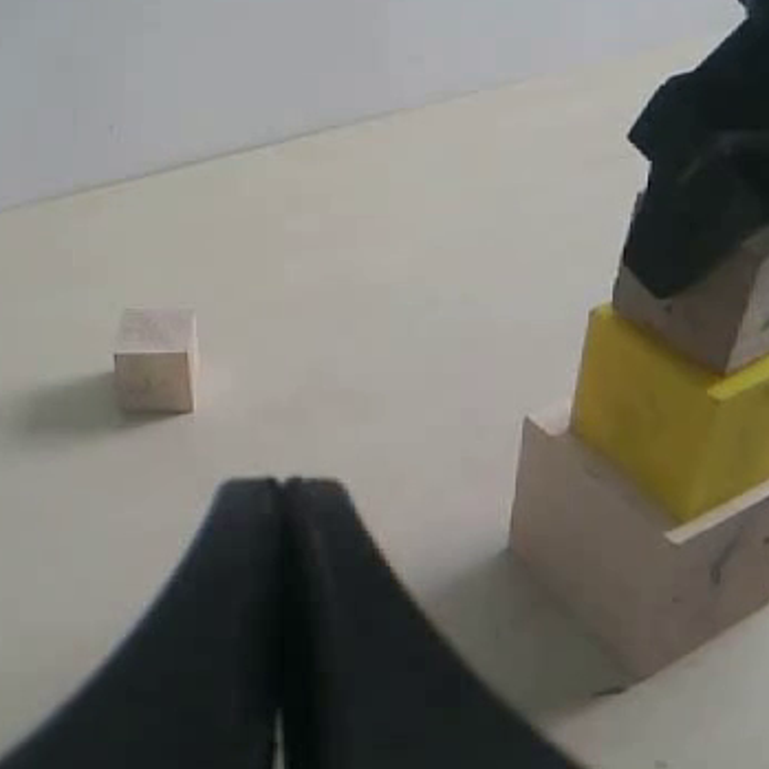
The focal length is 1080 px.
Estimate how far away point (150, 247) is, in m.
0.705
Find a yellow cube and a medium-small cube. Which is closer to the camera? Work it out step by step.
Yellow cube: at (697, 435), depth ≈ 37.5 cm
Medium-small cube: at (155, 353), depth ≈ 55.0 cm
Depths: 37.5 < 55.0
Answer: yellow cube
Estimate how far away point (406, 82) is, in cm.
84.4
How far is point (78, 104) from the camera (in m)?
0.729
